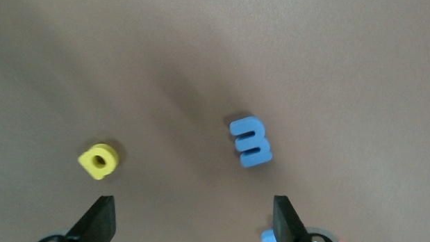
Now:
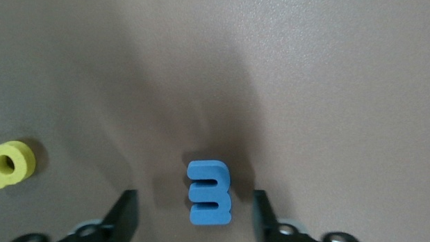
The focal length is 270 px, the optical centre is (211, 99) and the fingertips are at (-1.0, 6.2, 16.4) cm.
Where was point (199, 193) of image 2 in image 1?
[243, 144]
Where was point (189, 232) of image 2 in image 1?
[243, 173]
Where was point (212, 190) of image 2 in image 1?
[252, 139]
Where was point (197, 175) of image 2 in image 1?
[238, 131]
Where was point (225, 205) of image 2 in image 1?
[265, 147]
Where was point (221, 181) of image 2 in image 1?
[258, 130]
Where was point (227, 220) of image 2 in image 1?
[269, 157]
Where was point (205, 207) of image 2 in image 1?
[251, 153]
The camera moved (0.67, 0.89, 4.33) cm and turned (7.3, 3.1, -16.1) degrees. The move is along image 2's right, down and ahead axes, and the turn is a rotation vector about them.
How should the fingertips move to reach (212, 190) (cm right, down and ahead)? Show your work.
In image 1: (252, 139)
Lens distortion: small
Corrected for the turn = (252, 139) rotated by (-7.3, -3.1, 16.1) degrees = (220, 182)
Disparity in x = 220 − 212 = 8 px, too small to triangulate
Depth by eye ≈ 15.0 cm
Right of the camera = (x − centre x) × depth / focal length = (212 − 211) × 15.0 / 270 = 0.1 cm
Down from the camera = (y − centre y) × depth / focal length = (190 − 99) × 15.0 / 270 = 5.1 cm
From the fingertips = (right, down, depth) − fingertips = (0.1, 5.1, 15.0) − (-1.0, 6.2, 16.4) = (1.1, -1.1, -1.4) cm
Would the fingertips close on that exact spot? maybe
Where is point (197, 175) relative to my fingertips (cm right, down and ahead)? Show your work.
In image 1: (238, 131)
Lens distortion: small
Corrected for the turn = (238, 131) rotated by (-7.3, -3.1, 16.1) degrees = (209, 170)
Disparity in x = 209 − 197 = 12 px
Pixels from centre = 209 − 211 = -2 px
Depth = (focal length × move right − pixels from centre × move ahead) / disparity = (270 × 0.67 − (-2) × 4.33) / 12 = (180.9 − (-8.66)) / 12 = 189.56 / 12 = 15.8 cm
Right of the camera = (x − centre x) × depth / focal length = (197 − 211) × 15.8 / 270 = -0.8 cm
Down from the camera = (y − centre y) × depth / focal length = (175 − 99) × 15.8 / 270 = 4.4 cm
From the fingertips = (right, down, depth) − fingertips = (-0.8, 4.4, 15.8) − (-1.0, 6.2, 16.4) = (0.2, -1.8, -0.6) cm
Would the fingertips close on that exact spot? no
